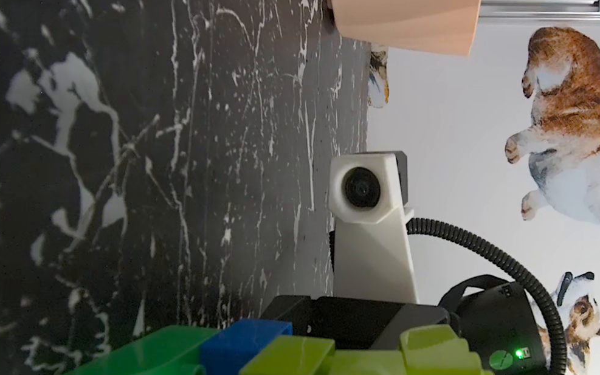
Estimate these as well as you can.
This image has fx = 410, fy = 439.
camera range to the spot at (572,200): 654 mm
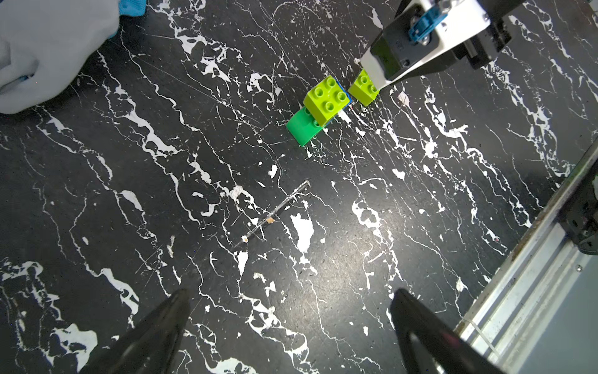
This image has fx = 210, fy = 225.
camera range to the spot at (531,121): 320 mm
